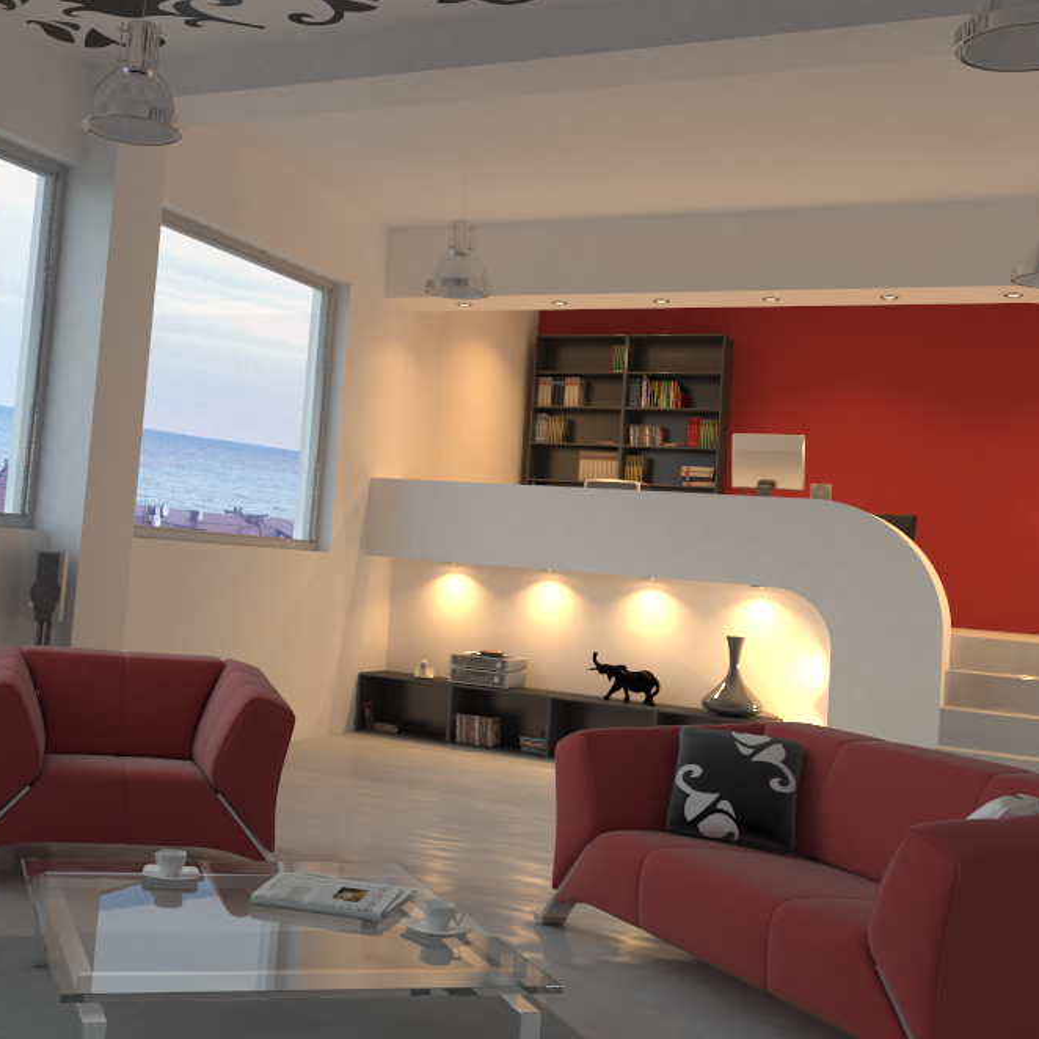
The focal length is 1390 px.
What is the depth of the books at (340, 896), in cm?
365.2
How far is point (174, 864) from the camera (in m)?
3.735
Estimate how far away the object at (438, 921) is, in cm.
343.6
